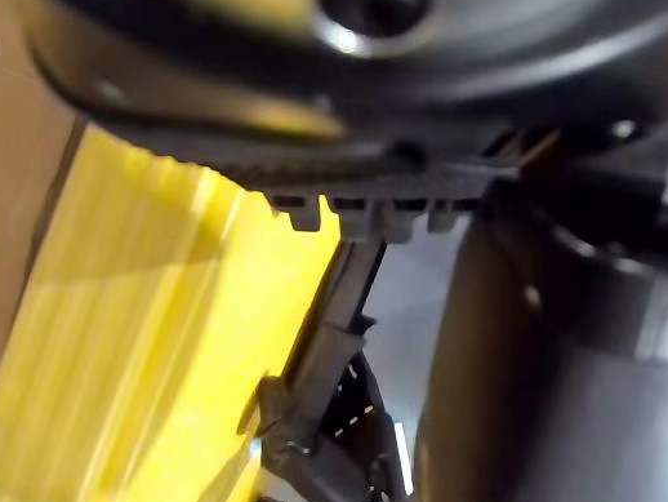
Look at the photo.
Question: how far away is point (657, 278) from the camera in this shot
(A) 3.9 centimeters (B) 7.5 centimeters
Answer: (A) 3.9 centimeters

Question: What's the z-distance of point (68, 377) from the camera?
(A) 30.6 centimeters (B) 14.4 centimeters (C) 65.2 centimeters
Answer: (B) 14.4 centimeters

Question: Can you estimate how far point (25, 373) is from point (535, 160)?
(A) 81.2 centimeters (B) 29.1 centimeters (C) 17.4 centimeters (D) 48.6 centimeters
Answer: (C) 17.4 centimeters

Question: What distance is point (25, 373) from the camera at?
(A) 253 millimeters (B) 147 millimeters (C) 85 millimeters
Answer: (B) 147 millimeters

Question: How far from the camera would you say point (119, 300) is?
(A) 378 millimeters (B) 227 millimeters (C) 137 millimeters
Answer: (C) 137 millimeters

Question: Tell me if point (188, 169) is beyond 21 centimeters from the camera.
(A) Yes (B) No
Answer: (B) No

